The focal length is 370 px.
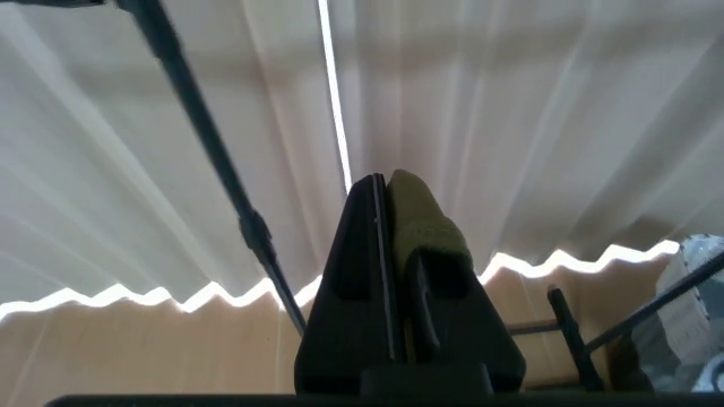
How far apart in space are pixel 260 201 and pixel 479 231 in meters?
0.576

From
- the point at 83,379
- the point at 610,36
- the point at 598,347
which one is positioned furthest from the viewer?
the point at 83,379

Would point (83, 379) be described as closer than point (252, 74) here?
No

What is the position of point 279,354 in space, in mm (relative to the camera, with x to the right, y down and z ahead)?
(-241, 482, 1163)

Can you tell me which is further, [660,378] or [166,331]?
[166,331]

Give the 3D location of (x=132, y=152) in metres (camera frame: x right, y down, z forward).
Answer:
(-0.426, -0.095, 0.703)

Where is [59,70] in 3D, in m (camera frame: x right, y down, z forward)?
(-0.460, -0.203, 0.570)

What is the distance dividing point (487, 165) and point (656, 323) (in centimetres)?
53.3

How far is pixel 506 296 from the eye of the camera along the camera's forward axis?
3.917 ft

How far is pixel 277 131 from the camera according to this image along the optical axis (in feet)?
2.454

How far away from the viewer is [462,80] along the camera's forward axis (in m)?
0.616

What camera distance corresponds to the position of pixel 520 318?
1.149 m

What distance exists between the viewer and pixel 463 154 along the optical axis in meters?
0.778

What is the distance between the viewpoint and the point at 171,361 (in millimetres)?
1184

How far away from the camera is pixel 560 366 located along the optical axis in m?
1.050

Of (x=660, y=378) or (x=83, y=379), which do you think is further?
(x=83, y=379)

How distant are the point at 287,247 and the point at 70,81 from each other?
612 mm

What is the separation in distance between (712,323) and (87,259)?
1.478 metres

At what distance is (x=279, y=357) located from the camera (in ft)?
3.794

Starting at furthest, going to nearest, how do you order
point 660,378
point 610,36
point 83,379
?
point 83,379
point 660,378
point 610,36

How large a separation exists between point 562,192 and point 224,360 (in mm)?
1096

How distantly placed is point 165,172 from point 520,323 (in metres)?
1.076

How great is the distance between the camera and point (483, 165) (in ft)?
2.644
